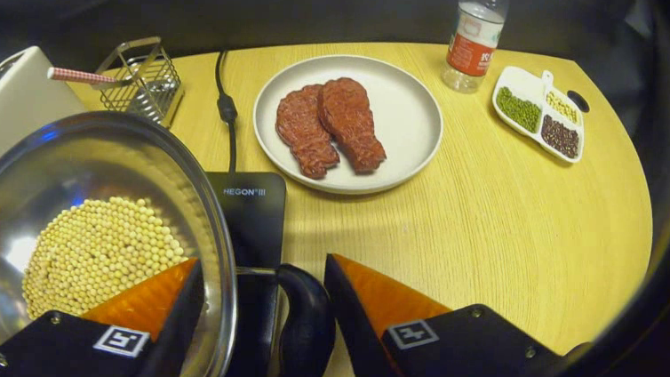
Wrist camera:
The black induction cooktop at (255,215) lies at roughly 196 mm from the camera.
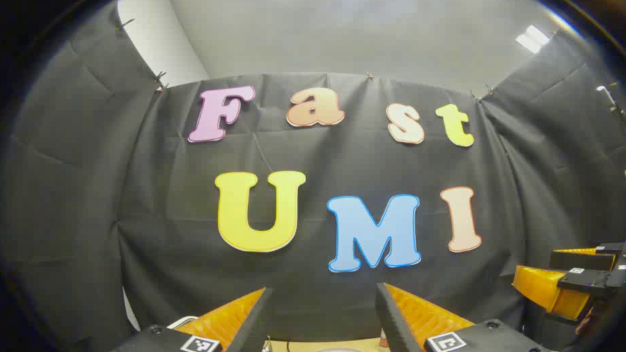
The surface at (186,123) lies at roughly 859 mm from the camera.
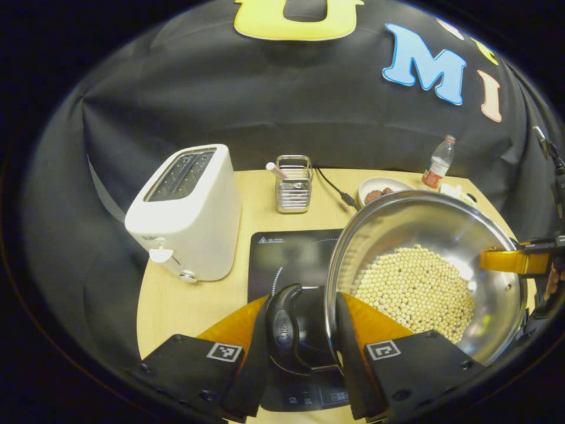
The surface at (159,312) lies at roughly 252 mm from the camera.
